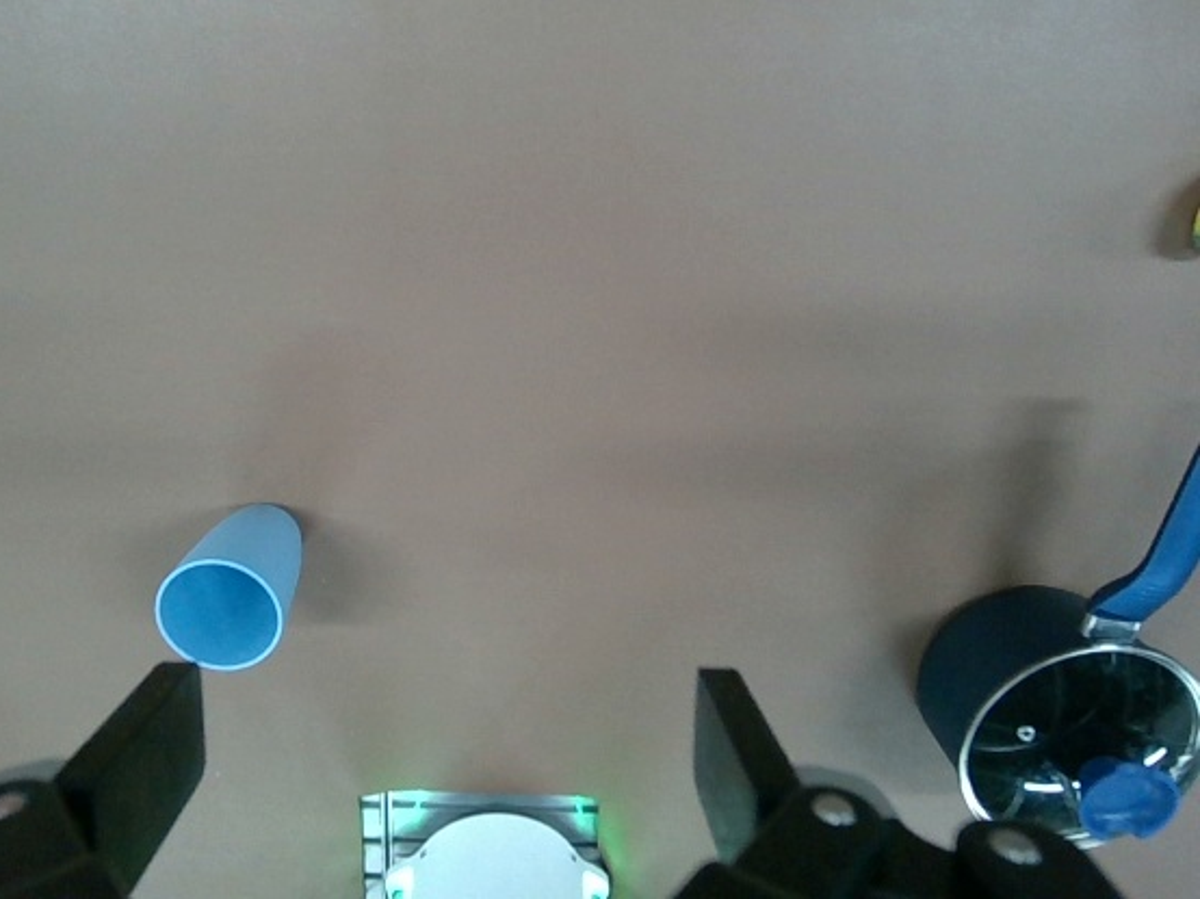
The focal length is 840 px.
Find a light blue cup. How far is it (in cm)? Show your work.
Pixel: (226, 601)
Edges: (196, 548), (283, 629)
Size in the image = √((283 - 196)² + (629 - 548)²) = 119 px
True size ≈ 7.7 cm
Distance = focal length · true size / size in the image = 840 · 7.7 / 119 = 54.4 cm
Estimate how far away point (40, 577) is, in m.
0.62
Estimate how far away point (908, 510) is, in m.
0.60
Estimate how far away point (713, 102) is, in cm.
51.6
